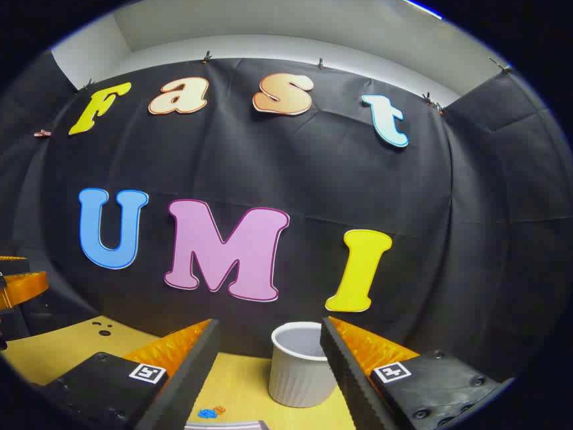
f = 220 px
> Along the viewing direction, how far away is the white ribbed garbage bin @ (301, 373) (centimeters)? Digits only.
32.0
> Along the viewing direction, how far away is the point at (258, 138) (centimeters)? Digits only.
58.2
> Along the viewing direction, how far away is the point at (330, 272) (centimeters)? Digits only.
58.4
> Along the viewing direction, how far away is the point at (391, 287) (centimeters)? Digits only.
60.4
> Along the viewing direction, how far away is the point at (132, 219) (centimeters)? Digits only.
50.8
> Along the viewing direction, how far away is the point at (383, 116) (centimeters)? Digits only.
64.2
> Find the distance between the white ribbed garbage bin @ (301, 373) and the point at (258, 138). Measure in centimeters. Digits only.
68.7
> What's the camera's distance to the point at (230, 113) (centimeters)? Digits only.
57.9
